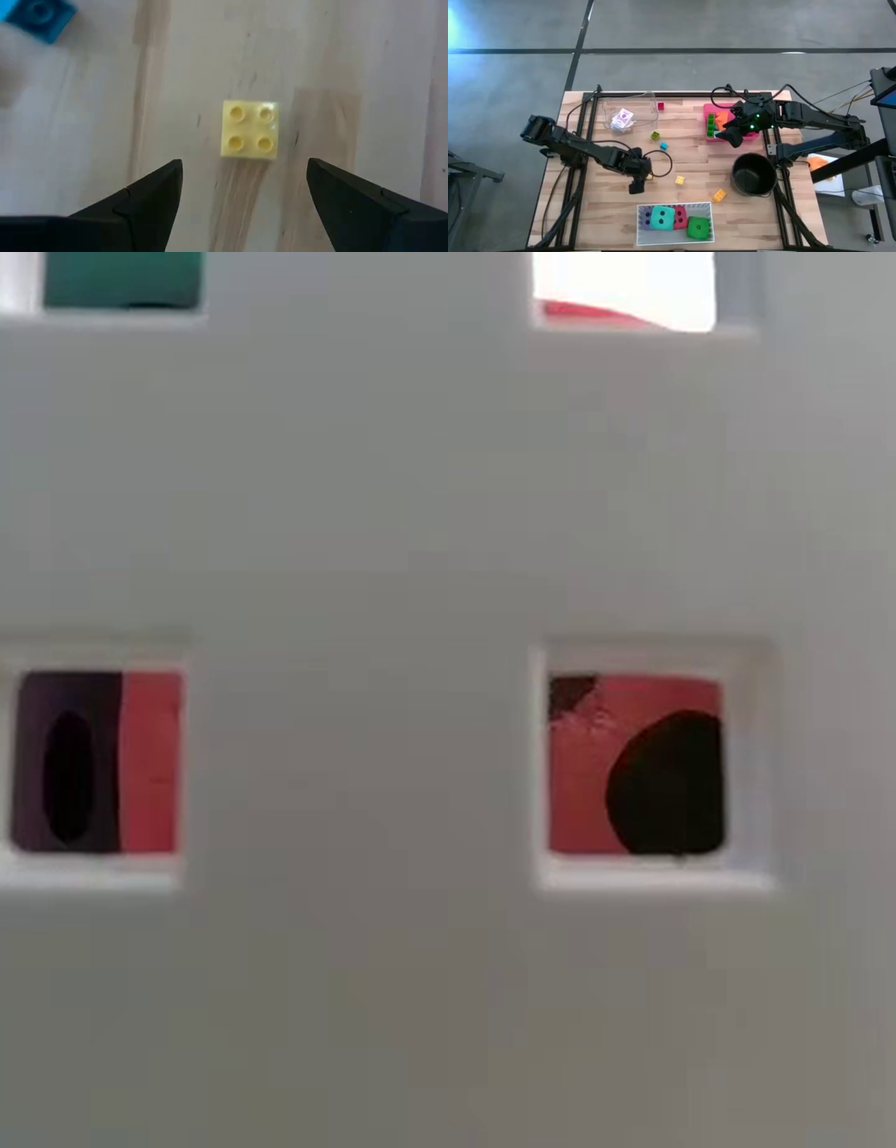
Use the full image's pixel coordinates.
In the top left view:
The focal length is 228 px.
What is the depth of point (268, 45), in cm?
14.8
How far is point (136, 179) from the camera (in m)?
0.146
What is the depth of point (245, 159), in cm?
14.6
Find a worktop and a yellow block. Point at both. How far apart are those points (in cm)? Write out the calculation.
Worktop: at (364, 83), depth ≈ 14.6 cm
Yellow block: at (249, 129), depth ≈ 12.7 cm
Difference in the image plane ≈ 8.2 cm
Depth difference = 14.6 - 12.7 = 1.9 cm
Distance = √(difference in the image plane² + depth difference²) = √(8.2² + 1.9²) = 8.4 cm
